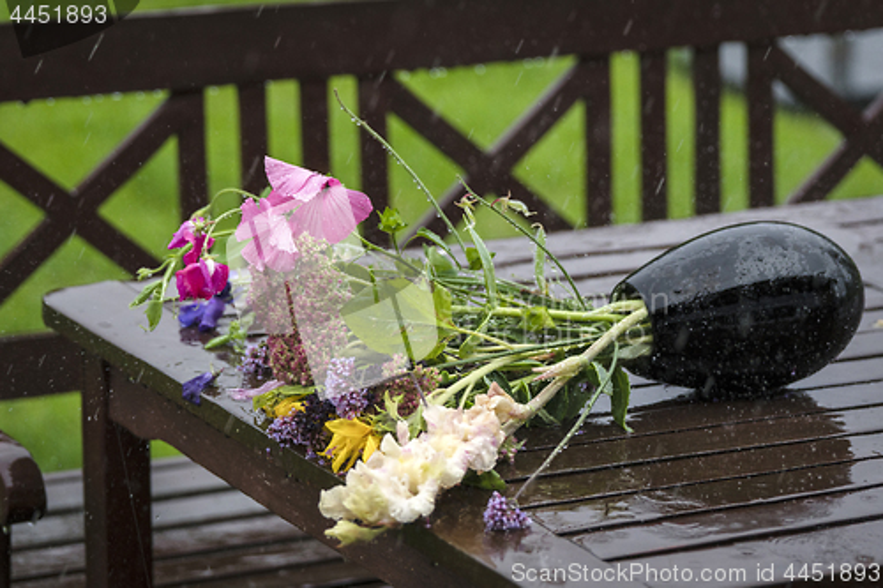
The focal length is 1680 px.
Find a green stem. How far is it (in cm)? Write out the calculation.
Position in the image: (407, 168)
Endpoints: (334, 90), (465, 249)
Apparent span = √((465 - 334)² + (249 - 90)²) = 206 px
Physical span ≈ 18.8 cm
Distance = focal length · physical span / apparent span = 1680 · 18.8 / 206 = 153.3 cm
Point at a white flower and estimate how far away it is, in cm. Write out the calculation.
Position in the image: (417, 467)
Endpoints: (329, 532), (514, 405)
Apparent span = √((514 - 329)² + (532 - 405)²) = 224 px
Physical span ≈ 17.4 cm
Distance = focal length · physical span / apparent span = 1680 · 17.4 / 224 = 130.5 cm
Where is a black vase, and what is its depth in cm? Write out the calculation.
Position in the image: (746, 308)
Endpoints: (615, 299), (862, 286)
Apparent span = √((862 - 615)² + (299 - 286)²) = 247 px
Physical span ≈ 23.4 cm
Distance = focal length · physical span / apparent span = 1680 · 23.4 / 247 = 159.2 cm
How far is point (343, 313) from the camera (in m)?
1.43
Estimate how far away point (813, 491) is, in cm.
140.3
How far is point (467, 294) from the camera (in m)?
1.58
